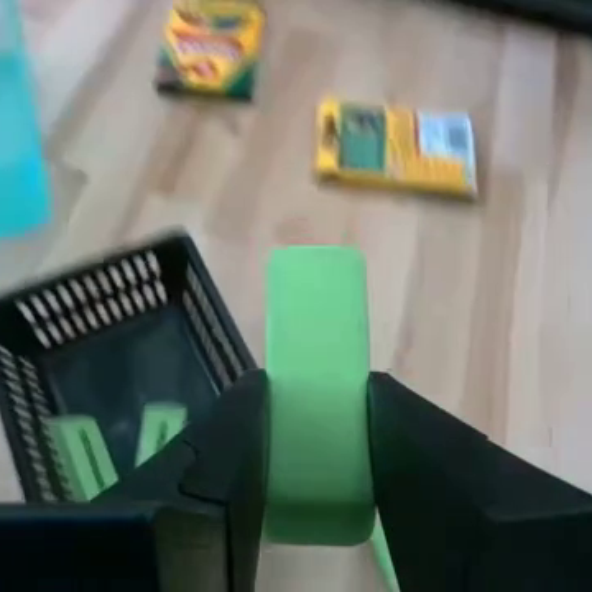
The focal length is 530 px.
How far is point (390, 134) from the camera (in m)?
0.379
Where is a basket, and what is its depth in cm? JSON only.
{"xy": [106, 448], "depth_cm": 27.2}
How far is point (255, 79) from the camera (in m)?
0.408
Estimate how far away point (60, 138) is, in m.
0.369
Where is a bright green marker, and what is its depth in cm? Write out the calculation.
Position in the image: (314, 395)
Endpoints: (319, 247), (319, 543)
Apparent span = 543 − 247 = 296 px
Real span ≈ 5.8 cm
Distance = focal length × real span / apparent span = 530 × 5.8 / 296 = 10.4 cm
